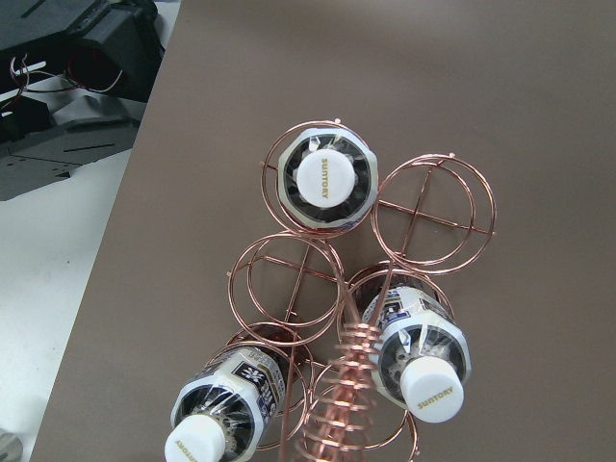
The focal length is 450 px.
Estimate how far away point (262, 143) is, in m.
0.444
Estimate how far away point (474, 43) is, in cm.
41.8
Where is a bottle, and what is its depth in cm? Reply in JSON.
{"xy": [328, 175], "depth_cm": 25.8}
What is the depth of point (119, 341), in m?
0.474
